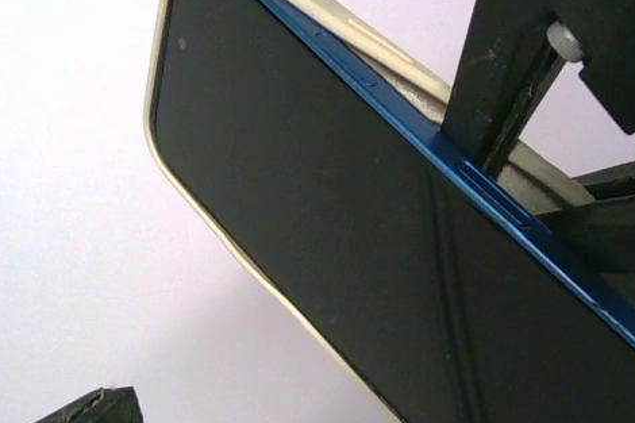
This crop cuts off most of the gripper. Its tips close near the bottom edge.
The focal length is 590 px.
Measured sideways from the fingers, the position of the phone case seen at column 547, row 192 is 27 millimeters to the right.
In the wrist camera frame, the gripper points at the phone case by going up.
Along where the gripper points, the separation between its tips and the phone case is 35 millimeters.
